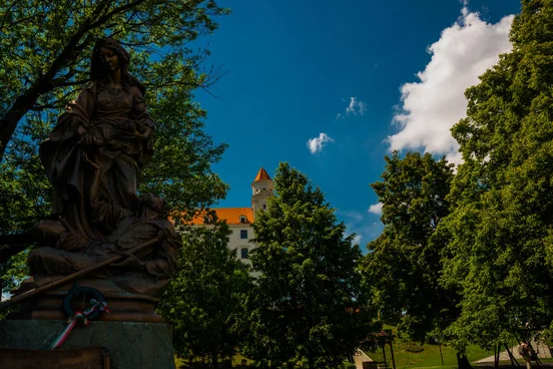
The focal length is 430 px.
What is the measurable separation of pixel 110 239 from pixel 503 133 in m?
16.5

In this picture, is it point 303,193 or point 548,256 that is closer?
point 548,256

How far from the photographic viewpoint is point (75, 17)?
1203cm

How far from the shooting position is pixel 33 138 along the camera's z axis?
1218 cm

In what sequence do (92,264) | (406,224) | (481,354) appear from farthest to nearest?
(481,354)
(406,224)
(92,264)

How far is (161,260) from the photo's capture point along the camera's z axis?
221 inches

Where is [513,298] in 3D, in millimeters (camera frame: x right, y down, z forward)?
(8224, 3951, 15138)

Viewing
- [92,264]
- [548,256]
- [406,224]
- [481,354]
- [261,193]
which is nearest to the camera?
[92,264]

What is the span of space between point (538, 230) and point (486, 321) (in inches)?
151

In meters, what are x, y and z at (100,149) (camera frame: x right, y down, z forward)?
(-2.48, -0.49, 6.03)

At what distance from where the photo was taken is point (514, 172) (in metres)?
14.9

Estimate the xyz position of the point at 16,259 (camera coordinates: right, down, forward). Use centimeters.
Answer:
(-863, 248, 1410)

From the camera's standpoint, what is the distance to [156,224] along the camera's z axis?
5.76 m

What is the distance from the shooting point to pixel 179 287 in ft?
68.3

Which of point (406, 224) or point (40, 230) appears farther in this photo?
point (406, 224)

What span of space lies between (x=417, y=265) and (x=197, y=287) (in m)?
12.1

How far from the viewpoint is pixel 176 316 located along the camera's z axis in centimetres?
2149

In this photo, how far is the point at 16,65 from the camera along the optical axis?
12.1 metres

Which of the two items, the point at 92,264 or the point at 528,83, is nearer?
the point at 92,264

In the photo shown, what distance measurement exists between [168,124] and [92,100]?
28.8 ft

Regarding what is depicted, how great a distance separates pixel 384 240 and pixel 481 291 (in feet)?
30.2

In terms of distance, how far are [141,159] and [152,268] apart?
6.16 feet

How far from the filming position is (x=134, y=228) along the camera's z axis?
18.7 feet
